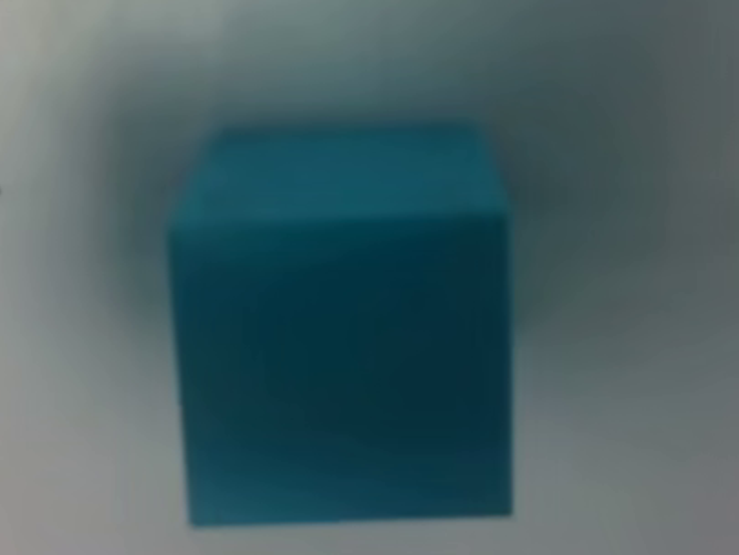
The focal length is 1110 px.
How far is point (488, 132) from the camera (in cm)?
15.4
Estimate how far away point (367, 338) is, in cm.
12.6
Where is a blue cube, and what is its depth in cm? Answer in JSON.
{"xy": [343, 324], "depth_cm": 12.6}
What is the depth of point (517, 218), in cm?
15.8
